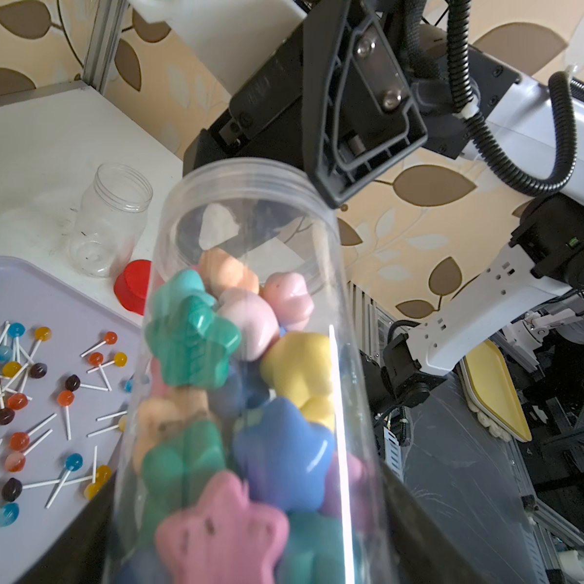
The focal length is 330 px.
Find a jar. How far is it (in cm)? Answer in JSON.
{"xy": [116, 197], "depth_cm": 35.4}
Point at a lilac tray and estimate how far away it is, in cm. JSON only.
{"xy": [2, 290], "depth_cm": 35.2}
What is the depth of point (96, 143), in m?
0.579
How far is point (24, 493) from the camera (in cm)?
27.3
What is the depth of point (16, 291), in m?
0.360
